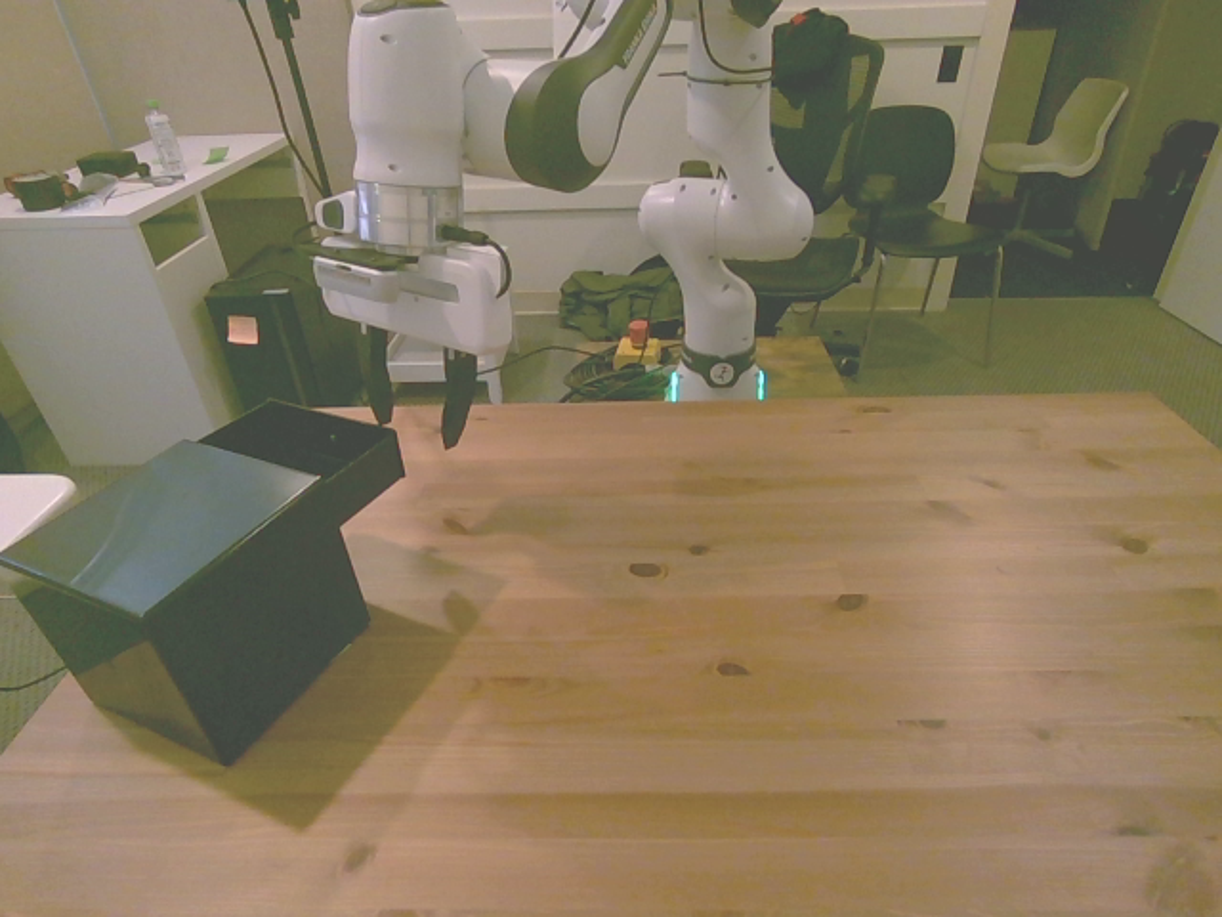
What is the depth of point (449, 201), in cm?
59.4
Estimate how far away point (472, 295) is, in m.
0.59
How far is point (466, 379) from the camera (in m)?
0.65
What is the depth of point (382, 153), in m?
0.57
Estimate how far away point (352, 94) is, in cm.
56.0
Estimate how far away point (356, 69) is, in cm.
54.9
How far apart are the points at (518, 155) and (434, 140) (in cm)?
6.6
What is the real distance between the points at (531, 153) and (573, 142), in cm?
3.4
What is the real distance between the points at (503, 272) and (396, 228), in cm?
9.0
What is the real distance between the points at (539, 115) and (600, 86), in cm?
5.8
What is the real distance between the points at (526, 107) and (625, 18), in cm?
13.1
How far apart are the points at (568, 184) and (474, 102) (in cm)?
9.7
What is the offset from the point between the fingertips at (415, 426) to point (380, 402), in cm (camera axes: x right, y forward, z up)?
-3.5, 0.9, 2.4
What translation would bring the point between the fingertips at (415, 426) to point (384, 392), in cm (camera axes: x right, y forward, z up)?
-3.1, 1.0, 3.3
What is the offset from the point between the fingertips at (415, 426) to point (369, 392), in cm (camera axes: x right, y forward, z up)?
-4.4, 0.3, 3.2
